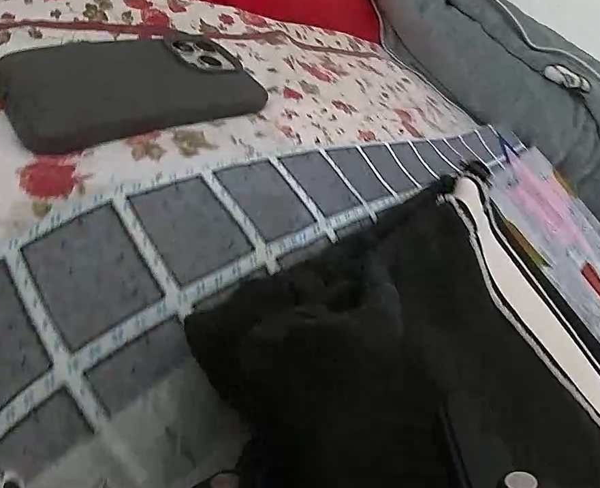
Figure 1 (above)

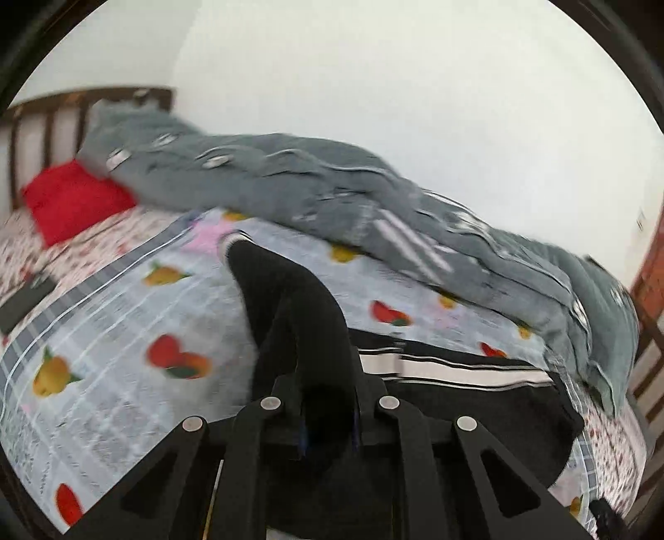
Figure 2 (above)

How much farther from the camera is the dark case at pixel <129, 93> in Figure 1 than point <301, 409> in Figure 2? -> 9.3 cm
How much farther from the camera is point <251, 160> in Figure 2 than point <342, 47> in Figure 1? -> 11.7 cm
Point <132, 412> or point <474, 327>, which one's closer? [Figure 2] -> point <132, 412>
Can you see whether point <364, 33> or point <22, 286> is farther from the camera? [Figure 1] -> point <364, 33>
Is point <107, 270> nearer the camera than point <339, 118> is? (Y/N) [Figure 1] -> Y
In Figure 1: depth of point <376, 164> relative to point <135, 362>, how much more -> about 14.4 cm
